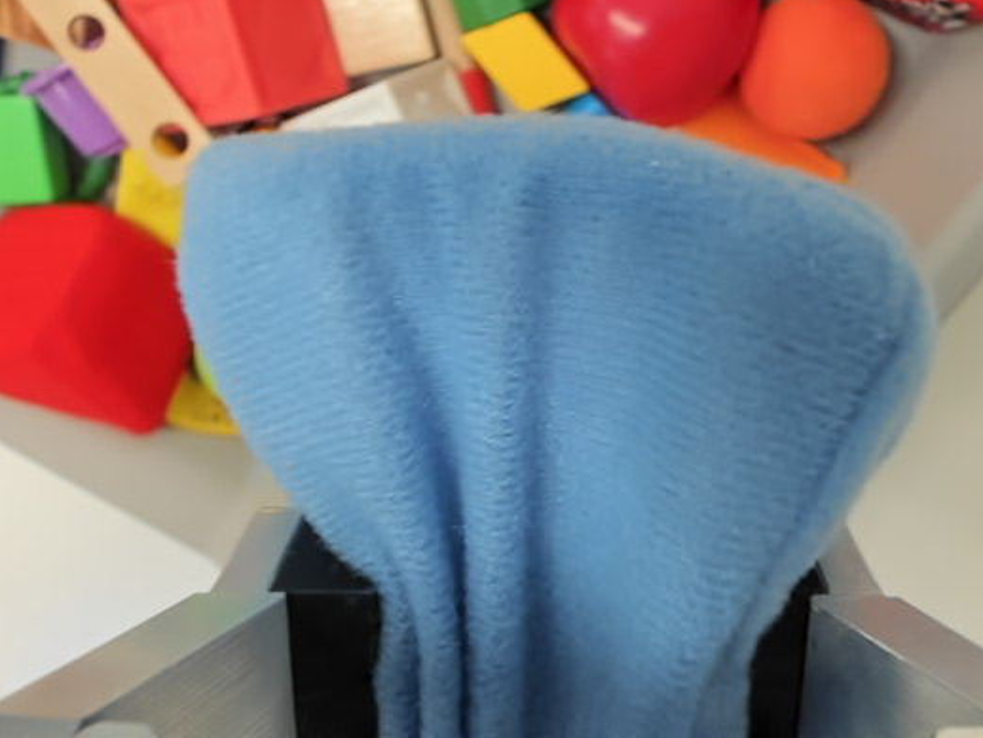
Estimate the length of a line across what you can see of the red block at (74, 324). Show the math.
True size ≈ 8.2 cm
Endpoints: (51, 406), (107, 210)
Size in the image = √((107 − 51)² + (406 − 210)²) = 204 px
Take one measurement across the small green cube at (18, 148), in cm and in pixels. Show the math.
True size ≈ 4.5 cm
Endpoints: (18, 97), (18, 203)
Size in the image = 203 − 97 = 106 px
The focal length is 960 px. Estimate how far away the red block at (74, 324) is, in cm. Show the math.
Depth = focal length × true size / size in the image = 960 × 8.2 / 204 = 38.6 cm
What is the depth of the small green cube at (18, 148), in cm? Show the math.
Depth = focal length × true size / size in the image = 960 × 4.5 / 106 = 40.8 cm
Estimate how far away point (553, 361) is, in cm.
8.4
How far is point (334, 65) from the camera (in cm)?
40.6
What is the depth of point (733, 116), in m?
0.410
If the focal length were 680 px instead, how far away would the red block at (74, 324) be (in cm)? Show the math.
Depth = focal length × true size / size in the image = 680 × 8.2 / 204 = 27.3 cm
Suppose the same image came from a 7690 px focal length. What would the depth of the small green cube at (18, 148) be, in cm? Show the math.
Depth = focal length × true size / size in the image = 7690 × 4.5 / 106 = 326.5 cm
